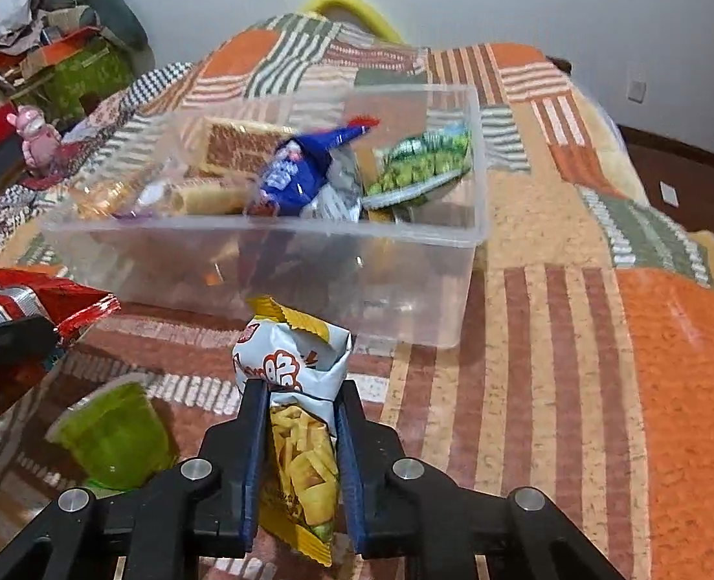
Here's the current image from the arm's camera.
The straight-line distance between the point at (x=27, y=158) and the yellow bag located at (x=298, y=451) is 120.9 cm.
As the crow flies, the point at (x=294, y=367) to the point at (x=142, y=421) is 8.5 cm.
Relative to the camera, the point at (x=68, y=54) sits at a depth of 106.7 cm.
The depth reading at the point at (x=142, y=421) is 14.5 cm.
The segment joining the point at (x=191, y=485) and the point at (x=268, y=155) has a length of 21.2 cm.
